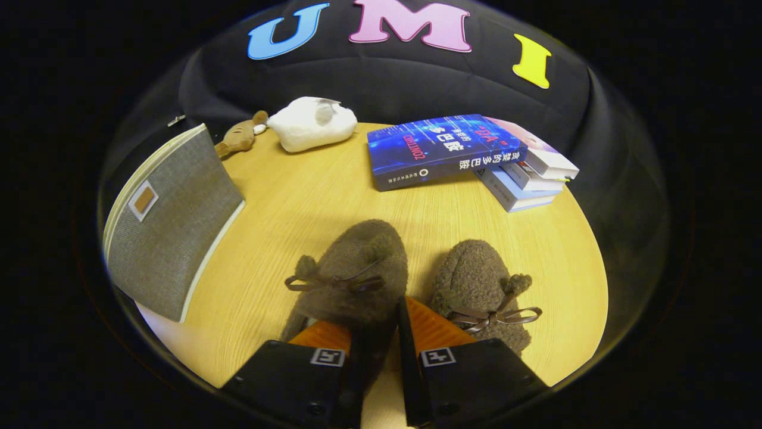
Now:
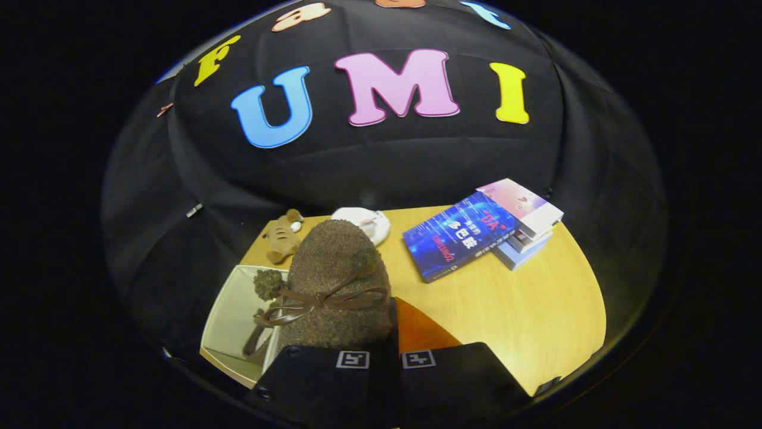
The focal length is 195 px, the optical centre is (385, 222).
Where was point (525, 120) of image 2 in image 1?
[544, 86]
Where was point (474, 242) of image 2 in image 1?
[459, 146]
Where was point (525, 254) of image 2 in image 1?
[529, 195]
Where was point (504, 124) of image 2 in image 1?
[520, 79]
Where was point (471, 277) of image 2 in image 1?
[447, 200]
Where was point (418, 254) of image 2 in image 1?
[378, 149]
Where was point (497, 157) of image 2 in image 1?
[507, 103]
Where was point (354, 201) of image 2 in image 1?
hidden
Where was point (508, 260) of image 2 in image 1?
[506, 194]
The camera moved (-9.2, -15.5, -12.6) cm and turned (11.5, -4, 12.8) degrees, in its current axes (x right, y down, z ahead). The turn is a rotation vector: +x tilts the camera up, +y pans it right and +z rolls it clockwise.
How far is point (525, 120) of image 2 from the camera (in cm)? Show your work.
Same point in image 1: (544, 86)
Lens distortion: too large to triangulate
Depth by eye ≈ 50.7 cm
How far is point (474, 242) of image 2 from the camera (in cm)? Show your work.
Same point in image 1: (459, 146)
Lens distortion: too large to triangulate
Depth by eye ≈ 41.2 cm
